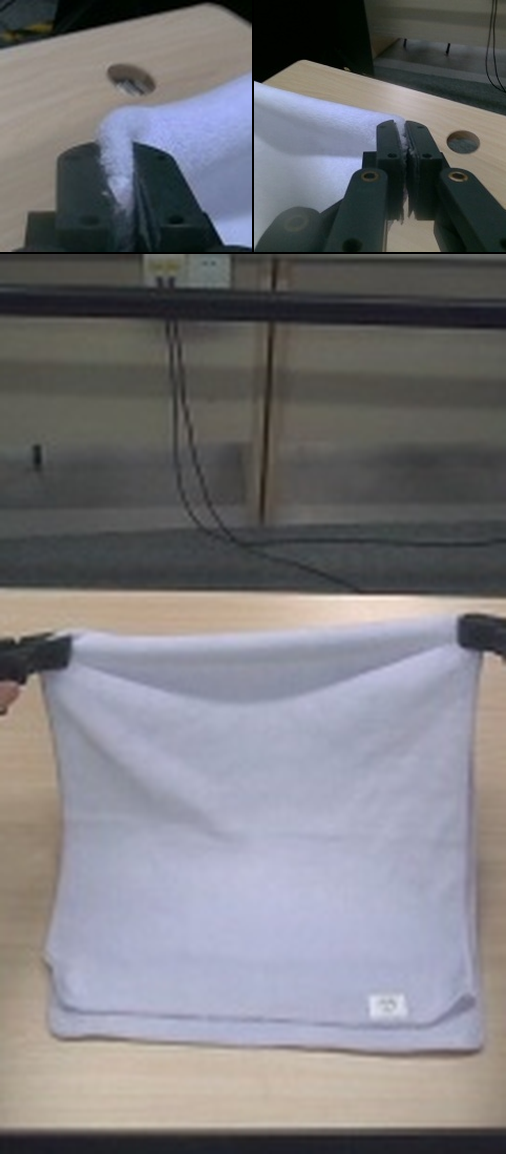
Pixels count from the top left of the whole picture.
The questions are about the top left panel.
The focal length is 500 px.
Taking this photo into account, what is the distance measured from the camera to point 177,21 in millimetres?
611

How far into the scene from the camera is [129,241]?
3.64 inches

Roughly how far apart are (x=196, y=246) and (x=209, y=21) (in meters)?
0.59

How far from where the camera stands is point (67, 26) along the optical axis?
4.817 feet

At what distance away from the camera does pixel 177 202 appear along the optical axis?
3.37 inches

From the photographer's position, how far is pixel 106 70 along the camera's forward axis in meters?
0.49

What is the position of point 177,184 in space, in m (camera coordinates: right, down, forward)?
(0.009, 0.011, 0.092)

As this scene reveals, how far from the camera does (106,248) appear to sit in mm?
78

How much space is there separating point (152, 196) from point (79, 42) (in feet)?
1.43

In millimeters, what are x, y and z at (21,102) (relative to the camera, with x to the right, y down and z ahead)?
(-88, -20, 411)

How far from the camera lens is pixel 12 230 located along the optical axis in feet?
1.02

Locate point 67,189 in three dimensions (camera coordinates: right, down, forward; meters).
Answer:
(-0.011, 0.011, 0.090)

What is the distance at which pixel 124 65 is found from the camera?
1.652ft

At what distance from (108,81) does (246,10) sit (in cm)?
81.5

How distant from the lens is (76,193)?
8.9 centimetres
